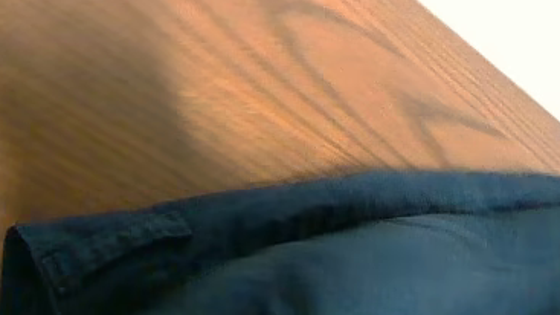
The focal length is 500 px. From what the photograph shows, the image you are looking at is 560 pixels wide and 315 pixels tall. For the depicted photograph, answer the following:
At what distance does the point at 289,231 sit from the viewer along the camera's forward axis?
8.62 inches

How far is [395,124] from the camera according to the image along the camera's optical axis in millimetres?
304

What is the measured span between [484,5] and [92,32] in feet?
0.912

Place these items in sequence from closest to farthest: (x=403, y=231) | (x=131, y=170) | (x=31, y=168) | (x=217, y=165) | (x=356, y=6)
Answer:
(x=31, y=168) < (x=131, y=170) < (x=217, y=165) < (x=403, y=231) < (x=356, y=6)

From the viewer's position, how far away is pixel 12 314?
140 millimetres

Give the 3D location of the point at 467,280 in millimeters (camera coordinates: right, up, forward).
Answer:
(101, -67, 279)

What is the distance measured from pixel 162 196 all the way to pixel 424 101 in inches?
8.05

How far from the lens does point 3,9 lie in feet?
0.582

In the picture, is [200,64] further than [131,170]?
Yes

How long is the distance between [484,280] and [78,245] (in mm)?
229

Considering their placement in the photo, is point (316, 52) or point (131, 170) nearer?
point (131, 170)

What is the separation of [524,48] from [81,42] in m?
0.324

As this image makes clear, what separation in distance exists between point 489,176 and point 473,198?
1.19 inches

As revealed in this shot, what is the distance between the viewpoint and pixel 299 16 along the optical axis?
284mm

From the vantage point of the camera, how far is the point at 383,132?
0.962ft

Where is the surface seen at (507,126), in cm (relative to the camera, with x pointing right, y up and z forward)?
(16.9, 2.3, 39.0)

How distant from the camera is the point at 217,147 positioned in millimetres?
216

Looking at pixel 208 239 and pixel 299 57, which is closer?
pixel 208 239

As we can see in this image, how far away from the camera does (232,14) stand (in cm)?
25.2

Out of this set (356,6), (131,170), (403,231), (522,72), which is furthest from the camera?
(522,72)

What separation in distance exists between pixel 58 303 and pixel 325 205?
0.132m

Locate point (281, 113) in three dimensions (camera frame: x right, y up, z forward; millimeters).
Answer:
(0, 21, 248)

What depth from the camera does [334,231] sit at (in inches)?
9.49
